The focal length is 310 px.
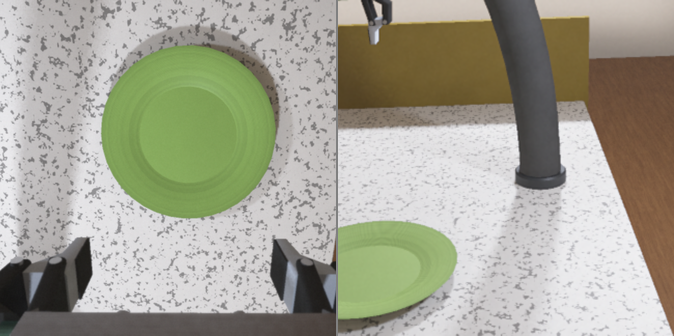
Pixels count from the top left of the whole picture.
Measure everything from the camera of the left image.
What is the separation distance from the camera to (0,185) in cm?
48.7

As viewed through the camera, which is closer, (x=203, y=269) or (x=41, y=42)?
(x=41, y=42)

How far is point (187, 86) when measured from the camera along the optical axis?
420mm

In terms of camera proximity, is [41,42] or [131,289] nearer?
[41,42]

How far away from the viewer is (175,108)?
1.409 feet

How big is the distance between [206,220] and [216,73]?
21.7cm

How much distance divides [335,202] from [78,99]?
15.87 inches

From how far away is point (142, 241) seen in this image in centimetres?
49.3

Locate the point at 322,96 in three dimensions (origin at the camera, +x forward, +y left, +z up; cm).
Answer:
(41.2, -21.1, 9.7)

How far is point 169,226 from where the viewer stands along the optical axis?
483 millimetres

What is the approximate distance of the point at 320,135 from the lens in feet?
1.398

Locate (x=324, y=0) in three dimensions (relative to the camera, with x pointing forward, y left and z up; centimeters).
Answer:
(38.2, -19.9, 21.1)

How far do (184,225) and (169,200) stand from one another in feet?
0.173

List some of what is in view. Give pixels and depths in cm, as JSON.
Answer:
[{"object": "plate", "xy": [188, 131], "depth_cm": 43.7}]

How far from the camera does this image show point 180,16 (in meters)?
0.402

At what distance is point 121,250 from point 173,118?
227mm

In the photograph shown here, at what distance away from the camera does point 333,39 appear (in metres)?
0.393
